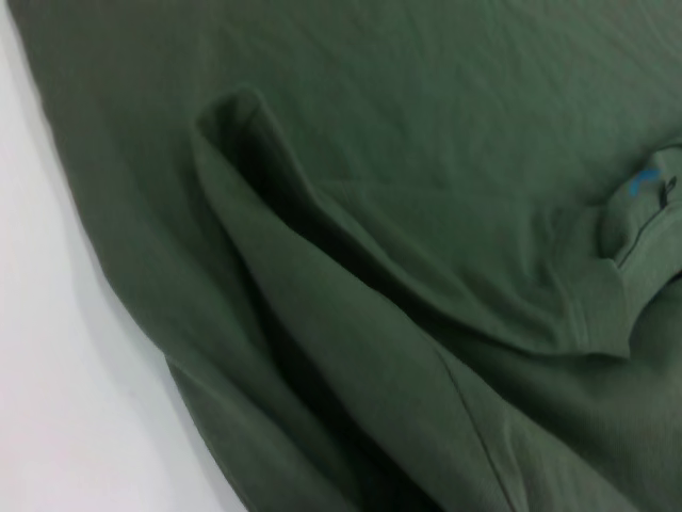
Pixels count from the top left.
Input: How far back from the lens is the spot at pixel (x=378, y=152)?
Output: 287 mm
Input: How far is the spot at pixel (x=238, y=390) from where the picture was taken?
Output: 209 mm
Input: Find the depth of the spot at pixel (x=41, y=435).
Output: 189 mm
Input: How far into the scene is the spot at pixel (x=678, y=184), counting from the camera?
Output: 339 mm
